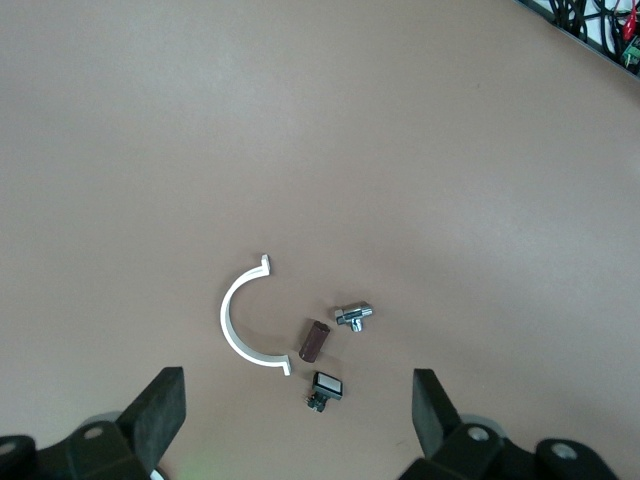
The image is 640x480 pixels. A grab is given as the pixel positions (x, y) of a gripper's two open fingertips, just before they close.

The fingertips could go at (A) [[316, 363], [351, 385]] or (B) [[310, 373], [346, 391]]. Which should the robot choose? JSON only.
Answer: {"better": "B", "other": "slips"}

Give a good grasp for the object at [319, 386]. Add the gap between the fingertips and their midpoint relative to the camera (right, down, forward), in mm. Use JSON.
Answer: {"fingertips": [[300, 379], [347, 399]], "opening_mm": 87, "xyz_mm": [1, 244, 650]}

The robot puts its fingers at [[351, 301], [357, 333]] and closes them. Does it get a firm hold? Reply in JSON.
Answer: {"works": true}

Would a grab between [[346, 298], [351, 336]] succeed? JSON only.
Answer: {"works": true}

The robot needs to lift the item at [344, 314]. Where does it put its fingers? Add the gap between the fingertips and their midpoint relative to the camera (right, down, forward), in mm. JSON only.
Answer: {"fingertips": [[352, 300], [356, 334]], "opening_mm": 59, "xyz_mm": [50, 118, 626]}

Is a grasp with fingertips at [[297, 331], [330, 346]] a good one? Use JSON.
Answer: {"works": true}

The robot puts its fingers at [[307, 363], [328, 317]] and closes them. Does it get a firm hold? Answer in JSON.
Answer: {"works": true}

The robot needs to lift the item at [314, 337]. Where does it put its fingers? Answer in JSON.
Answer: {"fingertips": [[300, 333], [327, 345]]}

